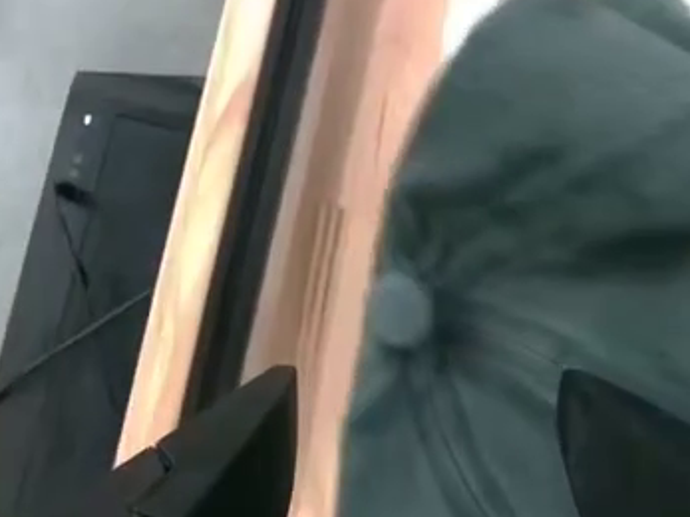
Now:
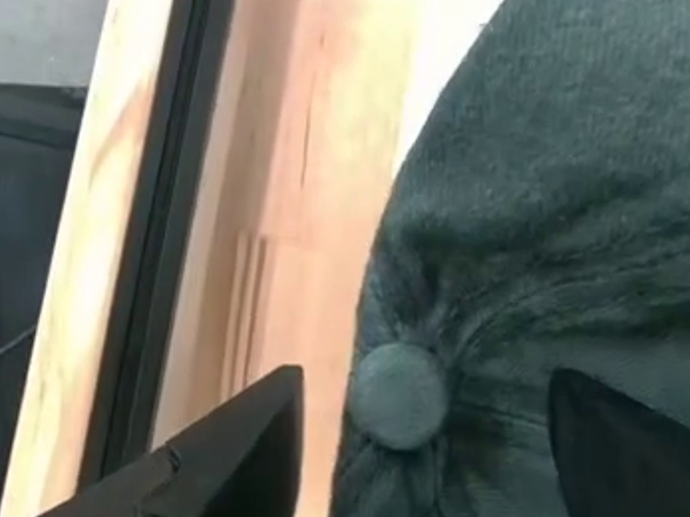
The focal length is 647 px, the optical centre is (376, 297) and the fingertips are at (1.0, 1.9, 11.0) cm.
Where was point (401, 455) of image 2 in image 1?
[401, 353]
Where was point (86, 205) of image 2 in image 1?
[198, 181]
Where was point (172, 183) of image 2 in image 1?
[266, 164]
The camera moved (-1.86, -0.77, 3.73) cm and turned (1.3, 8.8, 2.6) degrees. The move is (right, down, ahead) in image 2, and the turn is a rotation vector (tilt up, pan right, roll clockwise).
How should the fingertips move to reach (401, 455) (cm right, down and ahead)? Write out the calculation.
In image 1: (401, 353)
Lens distortion: small
Corrected for the turn = (401, 353) rotated by (-1.3, -8.8, -2.6) degrees = (304, 369)
Disparity in x = 304 - 401 = -97 px
Pixels from centre = 304 - 376 = -72 px
Depth = (focal length * move right - pixels from centre * move ahead) / disparity = (647 * (-1.86) - (-72) * 3.73) / (-97) = (-1203.42 - (-268.56)) / (-97) = -934.86 / (-97) = 9.6 cm
Right of the camera = (x - centre x) * depth / focal length = (401 - 376) * 9.6 / 647 = 0.4 cm
Down from the camera = (y - centre y) * depth / focal length = (455 - 297) * 9.6 / 647 = 2.3 cm
Offset = (right, down, depth) - fingertips = (0.4, 2.3, 9.6) - (1.0, 1.9, 11.0) = (-0.6, 0.4, -1.4) cm
Would the fingertips close on that exact spot? yes
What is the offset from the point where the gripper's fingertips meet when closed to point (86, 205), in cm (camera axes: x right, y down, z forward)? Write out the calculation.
In image 1: (198, 181)
Lens distortion: small
Corrected for the turn = (198, 181) rotated by (-1.3, -8.8, -2.6) degrees = (81, 201)
Disparity in x = 81 - 86 = -5 px, too small to triangulate
Depth by eye ~ 22.5 cm
Right of the camera = (x - centre x) * depth / focal length = (86 - 376) * 22.5 / 647 = -10.1 cm
Down from the camera = (y - centre y) * depth / focal length = (205 - 297) * 22.5 / 647 = -3.2 cm
Offset = (right, down, depth) - fingertips = (-10.1, -3.2, 22.5) - (1.0, 1.9, 11.0) = (-11.1, -5.1, 11.5) cm
Would the fingertips close on that exact spot? no
